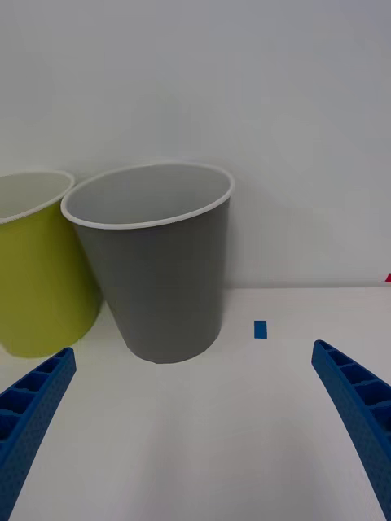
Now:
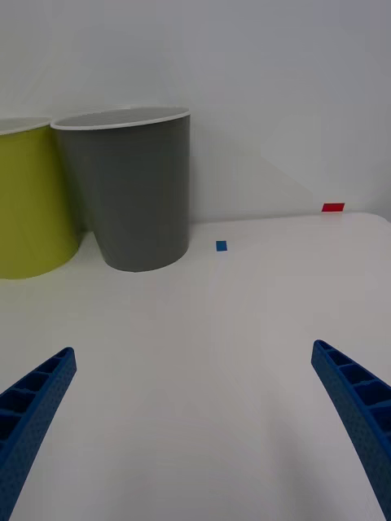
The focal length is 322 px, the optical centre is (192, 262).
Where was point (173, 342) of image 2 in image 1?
[194, 496]
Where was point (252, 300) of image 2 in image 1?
[296, 432]
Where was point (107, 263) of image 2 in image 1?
[127, 345]
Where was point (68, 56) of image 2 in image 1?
[90, 109]
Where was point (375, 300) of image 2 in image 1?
out of view
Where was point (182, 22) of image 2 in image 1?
[226, 70]
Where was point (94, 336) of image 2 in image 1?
[102, 469]
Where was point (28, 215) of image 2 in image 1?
[38, 298]
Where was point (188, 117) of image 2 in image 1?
[228, 198]
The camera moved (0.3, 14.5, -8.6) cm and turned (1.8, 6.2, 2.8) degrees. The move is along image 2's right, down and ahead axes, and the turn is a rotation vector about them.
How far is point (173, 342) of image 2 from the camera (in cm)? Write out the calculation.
In image 1: (194, 496)
Lens distortion: too large to triangulate
Depth by eye: about 39.1 cm
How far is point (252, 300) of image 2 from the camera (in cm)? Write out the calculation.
In image 1: (296, 432)
Lens distortion: small
Corrected for the turn = (296, 432) rotated by (-1.8, -6.2, -2.8) degrees = (268, 435)
Parallax in y = 435 - 300 = 135 px
Pixels from centre = 435 - 262 = 173 px
Depth = (focal length * move down - pixels from centre * move ahead) / parallax = (322 * 14.5 - 173 * (-8.6)) / 135 = (4669 - (-1487.8)) / 135 = 6156.8 / 135 = 45.6 cm
